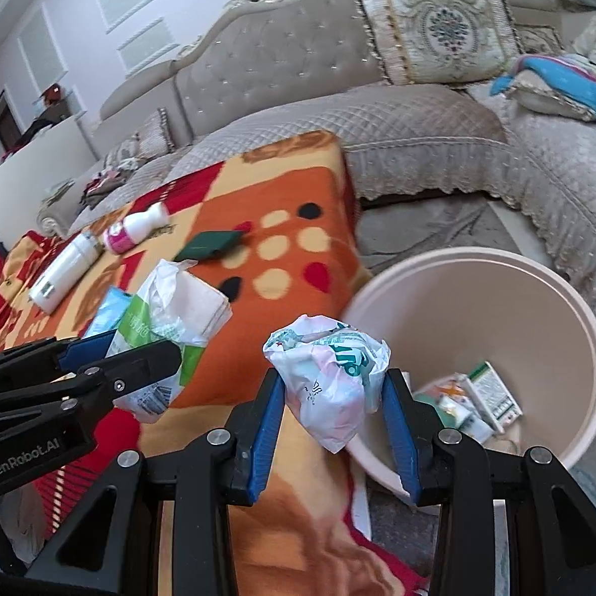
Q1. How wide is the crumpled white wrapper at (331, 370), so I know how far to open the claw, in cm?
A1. It's about 4.6 cm across.

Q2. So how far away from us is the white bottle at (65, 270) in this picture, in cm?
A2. Roughly 39.1 cm from the viewpoint.

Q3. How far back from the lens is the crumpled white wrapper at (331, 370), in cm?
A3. Estimated at 10.4 cm.

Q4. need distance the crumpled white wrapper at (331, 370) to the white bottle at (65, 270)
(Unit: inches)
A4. I get 21.5 in.

